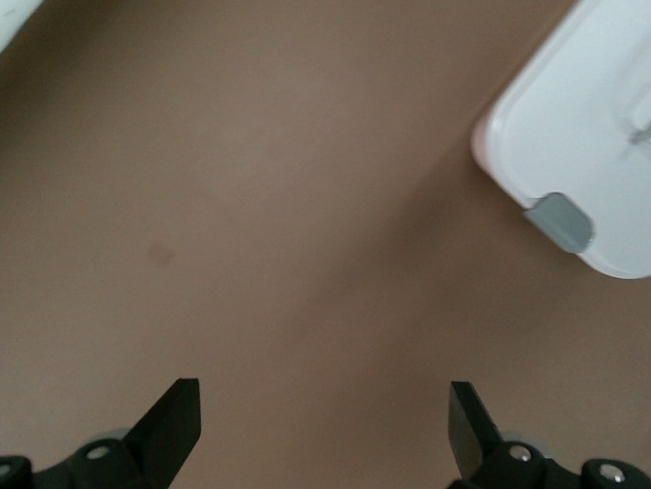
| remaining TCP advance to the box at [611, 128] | 8.7 in |
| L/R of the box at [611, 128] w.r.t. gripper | Right |
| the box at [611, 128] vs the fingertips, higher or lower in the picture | Higher |
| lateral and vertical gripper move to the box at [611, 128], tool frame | Right 9.4 in / up 5.3 in |
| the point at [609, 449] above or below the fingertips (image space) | Below |
